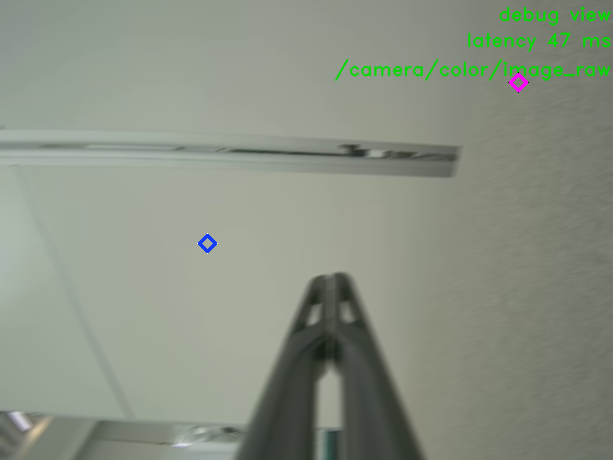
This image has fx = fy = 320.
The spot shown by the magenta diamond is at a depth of 25.4 cm.
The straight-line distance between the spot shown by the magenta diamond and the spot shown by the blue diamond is 64.1 cm.
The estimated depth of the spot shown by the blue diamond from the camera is 73.3 cm.
